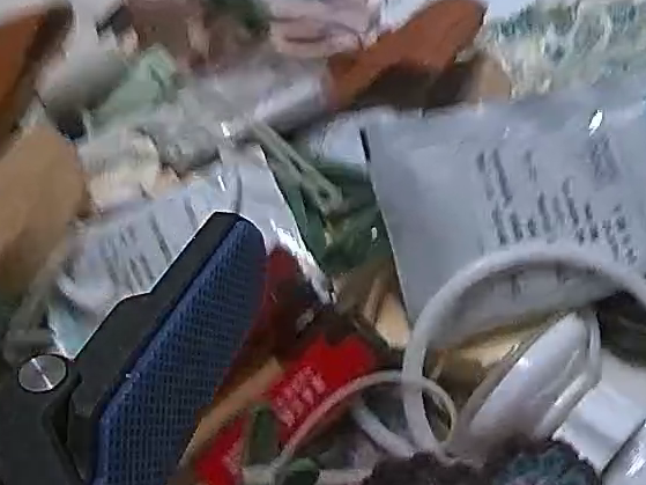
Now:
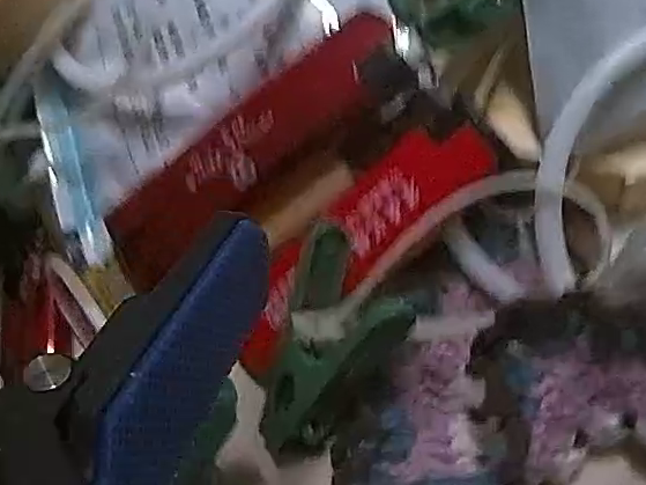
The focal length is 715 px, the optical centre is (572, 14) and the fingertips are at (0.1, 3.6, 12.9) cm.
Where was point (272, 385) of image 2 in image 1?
out of view
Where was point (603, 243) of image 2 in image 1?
[451, 419]
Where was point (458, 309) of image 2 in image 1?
[362, 462]
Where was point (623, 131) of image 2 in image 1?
[471, 332]
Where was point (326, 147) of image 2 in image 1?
[262, 345]
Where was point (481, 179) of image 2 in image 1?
[367, 374]
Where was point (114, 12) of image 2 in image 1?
[100, 245]
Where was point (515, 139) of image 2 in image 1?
[394, 340]
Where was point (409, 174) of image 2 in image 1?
[317, 369]
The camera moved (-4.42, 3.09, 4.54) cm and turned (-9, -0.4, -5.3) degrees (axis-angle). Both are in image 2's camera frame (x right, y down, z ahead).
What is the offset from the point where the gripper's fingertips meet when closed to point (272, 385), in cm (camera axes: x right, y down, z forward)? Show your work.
In image 1: out of view, so can't triangulate
Depth ≈ 11.9 cm
Right of the camera ≈ -5.9 cm
Down from the camera ≈ 7.3 cm
From the fingertips = (right, down, depth) - fingertips = (-5.9, 7.3, 11.9) - (0.1, 3.6, 12.9) = (-6.0, 3.7, -1.0) cm
Between the fingers? no
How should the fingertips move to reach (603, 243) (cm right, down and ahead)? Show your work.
In image 1: (451, 419)
Lens distortion: too large to triangulate
Depth ≈ 13.9 cm
Right of the camera = (x - centre x) × depth / focal length = (603 - 572) × 13.9 / 715 = 0.6 cm
Down from the camera = (y - centre y) × depth / focal length = (243 - 14) × 13.9 / 715 = 4.5 cm
From the fingertips = (right, down, depth) - fingertips = (0.6, 4.5, 13.9) - (0.1, 3.6, 12.9) = (0.5, 0.9, 1.0) cm
Between the fingers? maybe
